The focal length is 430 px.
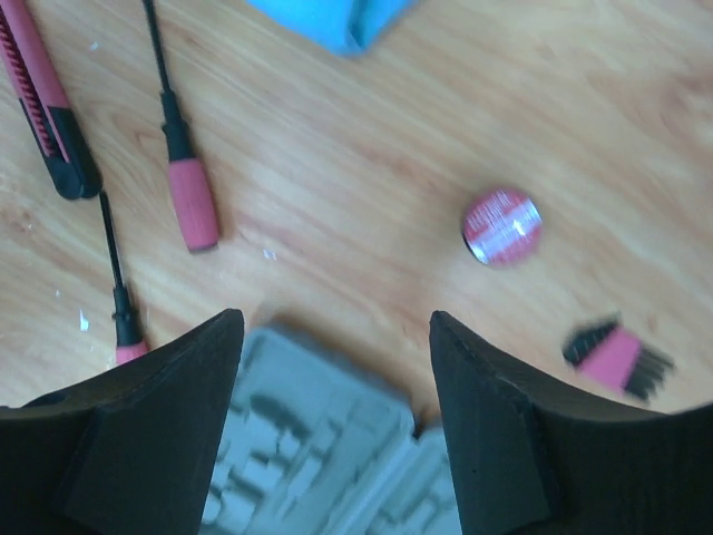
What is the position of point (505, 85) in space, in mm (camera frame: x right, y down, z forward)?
(82, -97, 233)

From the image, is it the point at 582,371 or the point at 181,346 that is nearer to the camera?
the point at 181,346

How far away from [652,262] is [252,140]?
0.804ft

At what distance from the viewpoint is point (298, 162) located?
26.3 centimetres

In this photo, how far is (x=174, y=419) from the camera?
9.4cm

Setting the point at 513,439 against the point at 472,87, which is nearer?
the point at 513,439

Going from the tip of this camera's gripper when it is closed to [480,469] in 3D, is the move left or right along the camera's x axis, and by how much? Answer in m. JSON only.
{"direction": "right", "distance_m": 0.034}

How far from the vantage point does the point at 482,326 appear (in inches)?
10.75

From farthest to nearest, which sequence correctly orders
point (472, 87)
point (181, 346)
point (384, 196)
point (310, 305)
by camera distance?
1. point (310, 305)
2. point (384, 196)
3. point (472, 87)
4. point (181, 346)

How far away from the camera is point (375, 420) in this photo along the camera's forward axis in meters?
0.297

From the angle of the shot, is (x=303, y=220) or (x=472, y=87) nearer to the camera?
(x=472, y=87)

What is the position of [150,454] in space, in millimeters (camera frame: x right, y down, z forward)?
(-39, 37, 83)

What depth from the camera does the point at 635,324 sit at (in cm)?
25.7

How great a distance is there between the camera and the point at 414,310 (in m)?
0.277

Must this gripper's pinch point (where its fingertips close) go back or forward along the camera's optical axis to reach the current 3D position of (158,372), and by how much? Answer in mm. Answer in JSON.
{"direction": "back", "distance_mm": 58}

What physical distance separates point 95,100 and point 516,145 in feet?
0.851

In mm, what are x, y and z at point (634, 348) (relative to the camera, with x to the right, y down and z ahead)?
(169, 50, 258)

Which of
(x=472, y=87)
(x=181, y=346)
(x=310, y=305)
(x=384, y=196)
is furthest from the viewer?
(x=310, y=305)

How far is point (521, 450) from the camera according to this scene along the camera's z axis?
0.071 meters

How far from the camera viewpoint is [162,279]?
0.300m

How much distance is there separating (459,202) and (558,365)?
12.2 centimetres

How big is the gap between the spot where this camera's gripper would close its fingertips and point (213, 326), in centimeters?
4.2

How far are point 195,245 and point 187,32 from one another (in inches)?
4.92

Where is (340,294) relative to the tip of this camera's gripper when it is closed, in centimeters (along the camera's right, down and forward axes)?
(-0.2, 0.0, 13.3)

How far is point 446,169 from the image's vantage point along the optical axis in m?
0.250

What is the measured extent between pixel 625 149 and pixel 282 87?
0.194 meters

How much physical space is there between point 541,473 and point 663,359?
25.4 cm
